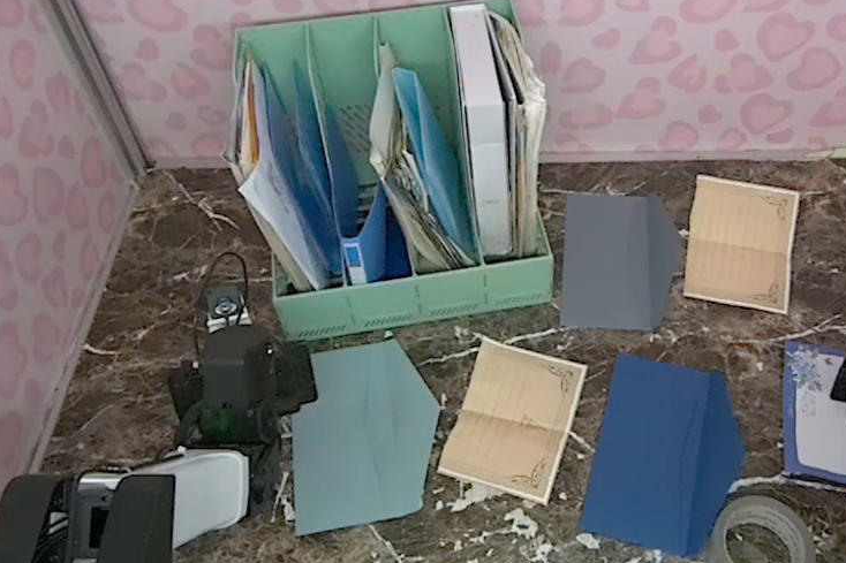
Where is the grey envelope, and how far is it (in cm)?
(622, 255), 113.6 cm
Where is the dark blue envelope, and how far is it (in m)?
(669, 455), 0.945 m
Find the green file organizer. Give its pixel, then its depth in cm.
(388, 165), 91.6 cm
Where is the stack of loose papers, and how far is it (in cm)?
(527, 105), 92.7 cm
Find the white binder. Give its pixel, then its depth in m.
(486, 120), 0.953 m
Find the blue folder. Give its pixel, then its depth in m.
(418, 112), 0.927 m
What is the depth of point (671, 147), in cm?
126.7
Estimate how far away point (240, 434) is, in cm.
74.8
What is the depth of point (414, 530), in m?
0.90
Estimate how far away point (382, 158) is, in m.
0.91
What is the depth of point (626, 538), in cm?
88.9
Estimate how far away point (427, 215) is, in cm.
95.4
